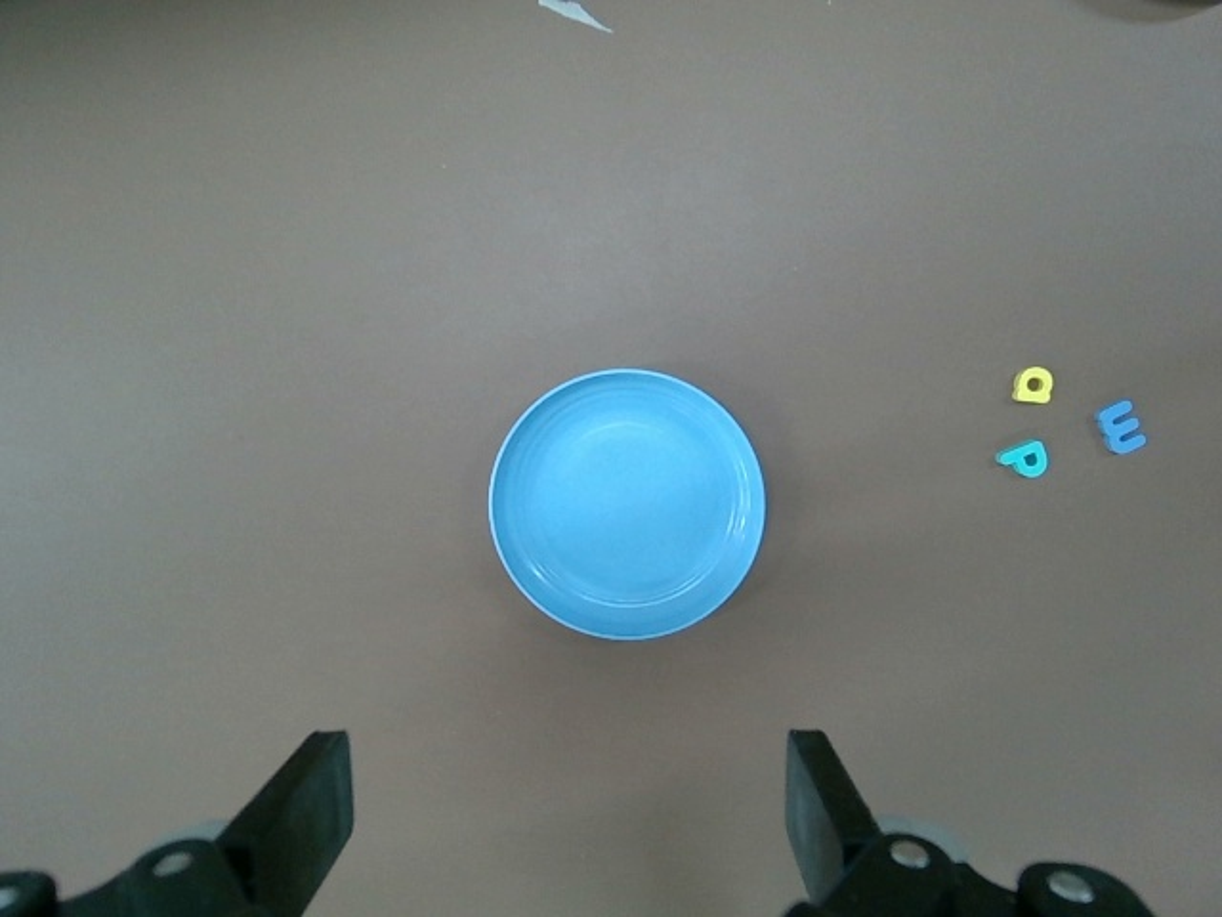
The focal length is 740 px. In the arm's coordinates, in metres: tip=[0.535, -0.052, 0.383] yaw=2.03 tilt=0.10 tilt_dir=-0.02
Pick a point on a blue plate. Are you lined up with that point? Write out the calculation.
Blue plate: at (627, 507)
Where the gripper would land: (628, 457)
Offset right in the image ≈ -0.001 m
Offset up in the image ≈ -0.038 m
Image right, in the arm's axes = (cos(yaw), sin(yaw)) = (cos(2.03), sin(2.03)) = (-0.443, 0.896)
Image up, in the arm's axes = (-sin(yaw), cos(yaw)) = (-0.896, -0.443)
Move = offset right × image right + offset up × image up = -0.001 × (-0.443, 0.896) + (-0.038) × (-0.896, -0.443) = (0.034, 0.016) m
Target = tip + move = (0.535, -0.052) + (0.034, 0.016) = (0.569, -0.036) m
Distance to move = √(0.034² + 0.016²) = 0.038 m
Lined up (within 0.02 m)? 0.038 ≥ 0.02, so no
